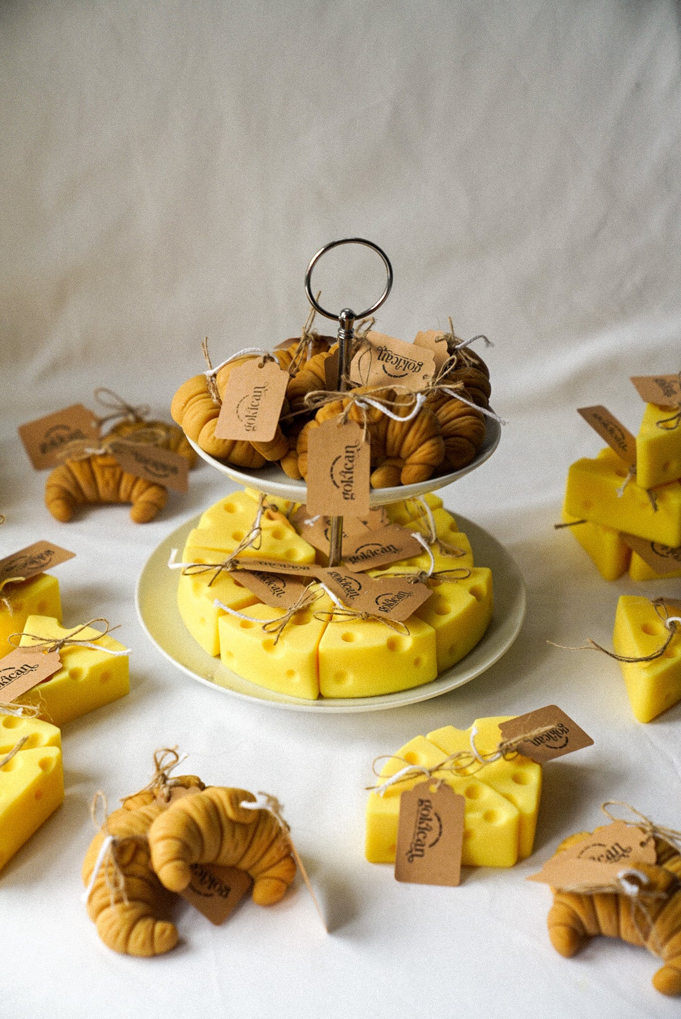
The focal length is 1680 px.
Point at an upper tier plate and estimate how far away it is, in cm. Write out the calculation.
Position in the image: (378, 497)
Opposite edges: (216, 470), (488, 458)
Span in pixels = √((488 - 216)² + (470 - 458)²) = 272 px
Physical span ≈ 13.2 cm
Depth = focal length · physical span / span in pixels = 1680 · 13.2 / 272 = 81.5 cm
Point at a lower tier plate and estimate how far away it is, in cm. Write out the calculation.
Position in the image: (234, 685)
Opposite edges: (148, 633), (521, 624)
Span in pixels = √((521 - 148)² + (633 - 624)²) = 373 px
Physical span ≈ 20.0 cm
Depth = focal length · physical span / span in pixels = 1680 · 20.0 / 373 = 90.1 cm
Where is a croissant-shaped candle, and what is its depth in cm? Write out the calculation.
Position in the image: (136, 893)
Opposite edges: (121, 809), (136, 954)
Span in pixels = √((136 - 121)² + (954 - 809)²) = 146 px
Physical span ≈ 6.3 cm
Depth = focal length · physical span / span in pixels = 1680 · 6.3 / 146 = 72.5 cm
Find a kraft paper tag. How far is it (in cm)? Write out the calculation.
Position in the image: (599, 857)
Opposite edges: (527, 879), (653, 839)
Span in pixels = √((653 - 527)² + (879 - 839)²) = 132 px
Physical span ≈ 5.8 cm
Depth = focal length · physical span / span in pixels = 1680 · 5.8 / 132 = 73.8 cm
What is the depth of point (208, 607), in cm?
87.4
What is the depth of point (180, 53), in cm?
113.7
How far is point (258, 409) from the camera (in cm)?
80.8
